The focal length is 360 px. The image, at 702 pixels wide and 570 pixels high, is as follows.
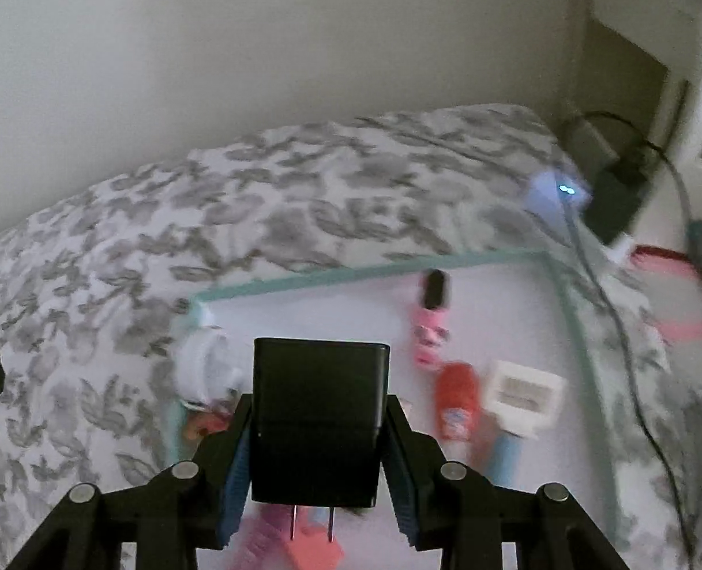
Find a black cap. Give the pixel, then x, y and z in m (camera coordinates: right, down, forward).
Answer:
(435, 290), at (0.054, 0.003, 0.224)

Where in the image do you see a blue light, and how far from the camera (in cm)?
(559,190), 28.9 cm

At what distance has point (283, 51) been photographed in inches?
15.41

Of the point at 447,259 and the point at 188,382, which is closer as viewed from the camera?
the point at 188,382

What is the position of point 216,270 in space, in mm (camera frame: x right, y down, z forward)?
(-126, -15, 318)

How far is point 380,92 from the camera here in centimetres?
44.9

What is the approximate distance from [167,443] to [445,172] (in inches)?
14.39

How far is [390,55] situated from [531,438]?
46.4 cm

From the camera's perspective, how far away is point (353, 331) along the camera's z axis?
266 mm

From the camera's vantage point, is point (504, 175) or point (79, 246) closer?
point (504, 175)

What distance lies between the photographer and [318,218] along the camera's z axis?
13.01 inches

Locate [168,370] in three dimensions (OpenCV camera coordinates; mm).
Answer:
(-154, 72, 267)

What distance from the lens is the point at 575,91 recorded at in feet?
1.339

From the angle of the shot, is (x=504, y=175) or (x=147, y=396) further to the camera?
(x=504, y=175)

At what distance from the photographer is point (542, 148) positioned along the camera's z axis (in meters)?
0.370

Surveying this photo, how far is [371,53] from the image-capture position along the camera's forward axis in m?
0.404

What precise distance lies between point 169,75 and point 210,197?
0.704 feet

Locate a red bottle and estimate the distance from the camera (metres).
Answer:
(457, 403), 0.206 metres

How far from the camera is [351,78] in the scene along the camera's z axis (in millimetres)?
432

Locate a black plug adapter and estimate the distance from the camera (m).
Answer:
[318,418], 0.095 m

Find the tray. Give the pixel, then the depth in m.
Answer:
(365,300), 0.279 m

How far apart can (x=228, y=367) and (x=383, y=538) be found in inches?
6.47
